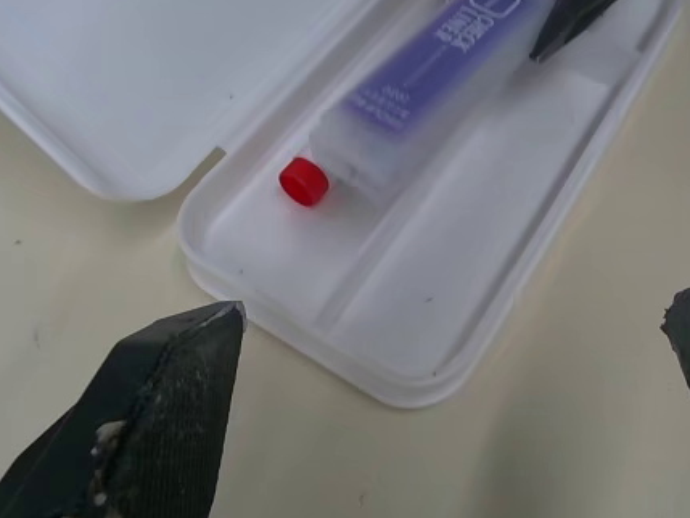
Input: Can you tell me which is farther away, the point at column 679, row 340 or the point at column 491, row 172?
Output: the point at column 491, row 172
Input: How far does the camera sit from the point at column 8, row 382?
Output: about 6.4 in
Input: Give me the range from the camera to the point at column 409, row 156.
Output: about 5.8 in
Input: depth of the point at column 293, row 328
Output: about 6.6 in
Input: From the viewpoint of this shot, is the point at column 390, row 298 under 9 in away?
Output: yes
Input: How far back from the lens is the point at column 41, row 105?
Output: about 6.6 in
